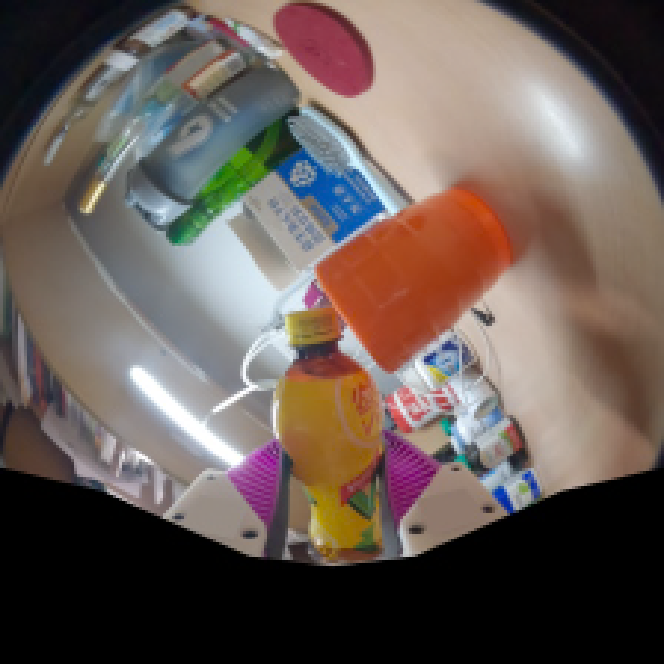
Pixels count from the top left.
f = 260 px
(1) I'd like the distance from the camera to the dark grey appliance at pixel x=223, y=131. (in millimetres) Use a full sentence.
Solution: Relative to the camera, the dark grey appliance at pixel x=223, y=131 sits at a depth of 180 millimetres.
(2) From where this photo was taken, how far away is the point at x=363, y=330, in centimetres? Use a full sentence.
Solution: From where the picture was taken, the point at x=363, y=330 is about 10.9 centimetres away.
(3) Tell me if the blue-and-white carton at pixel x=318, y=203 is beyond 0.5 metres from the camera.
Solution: No
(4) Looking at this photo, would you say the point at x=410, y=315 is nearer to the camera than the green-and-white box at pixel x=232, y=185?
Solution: Yes
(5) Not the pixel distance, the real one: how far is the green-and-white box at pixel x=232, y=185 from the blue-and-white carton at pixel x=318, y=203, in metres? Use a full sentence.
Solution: Measured in 3D, the distance from the green-and-white box at pixel x=232, y=185 to the blue-and-white carton at pixel x=318, y=203 is 0.125 metres.
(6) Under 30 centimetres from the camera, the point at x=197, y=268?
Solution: No
